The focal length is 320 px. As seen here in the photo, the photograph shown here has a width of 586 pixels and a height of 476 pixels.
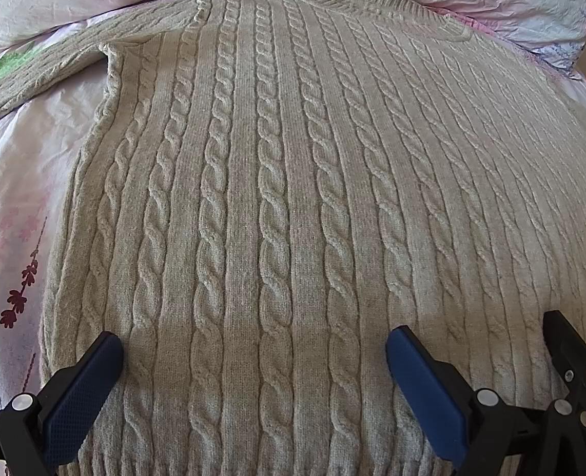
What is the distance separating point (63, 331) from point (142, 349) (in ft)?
0.10

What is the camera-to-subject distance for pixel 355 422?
0.09 metres

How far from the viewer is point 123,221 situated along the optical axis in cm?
11.8

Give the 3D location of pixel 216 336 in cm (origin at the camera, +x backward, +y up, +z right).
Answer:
(-10.2, -3.3, -2.5)

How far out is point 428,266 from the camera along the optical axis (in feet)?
0.41

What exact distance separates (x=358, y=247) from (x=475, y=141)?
0.402 feet

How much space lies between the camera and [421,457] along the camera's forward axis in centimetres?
8.8

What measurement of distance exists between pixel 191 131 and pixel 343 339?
118 millimetres

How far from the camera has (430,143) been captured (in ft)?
0.54

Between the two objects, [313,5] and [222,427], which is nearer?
[222,427]

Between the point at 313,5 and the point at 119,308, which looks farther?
the point at 313,5

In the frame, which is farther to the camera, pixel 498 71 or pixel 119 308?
pixel 498 71

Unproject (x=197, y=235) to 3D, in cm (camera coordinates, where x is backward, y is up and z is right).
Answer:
(-12.0, 0.1, -3.7)

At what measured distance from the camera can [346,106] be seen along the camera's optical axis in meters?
0.17

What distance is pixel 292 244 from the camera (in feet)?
0.40

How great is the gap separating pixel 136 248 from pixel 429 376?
11.2cm

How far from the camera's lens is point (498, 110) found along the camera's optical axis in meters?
0.20

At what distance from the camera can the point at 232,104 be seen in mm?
160

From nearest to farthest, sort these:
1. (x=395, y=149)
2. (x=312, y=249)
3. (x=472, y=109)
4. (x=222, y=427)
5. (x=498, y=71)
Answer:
(x=222, y=427)
(x=312, y=249)
(x=395, y=149)
(x=472, y=109)
(x=498, y=71)

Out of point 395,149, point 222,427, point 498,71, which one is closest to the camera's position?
point 222,427

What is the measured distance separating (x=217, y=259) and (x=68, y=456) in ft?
0.28

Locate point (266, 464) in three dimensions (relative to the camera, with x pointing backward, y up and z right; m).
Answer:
(-0.084, -0.073, -0.006)

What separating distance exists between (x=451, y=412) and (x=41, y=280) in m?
0.15
